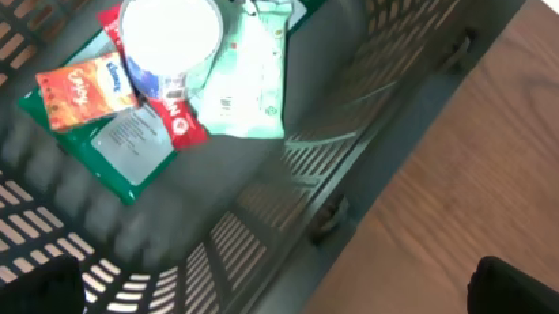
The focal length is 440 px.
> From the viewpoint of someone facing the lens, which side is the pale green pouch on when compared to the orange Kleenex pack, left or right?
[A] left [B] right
[A] left
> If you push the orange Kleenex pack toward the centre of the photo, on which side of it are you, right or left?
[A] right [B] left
[B] left
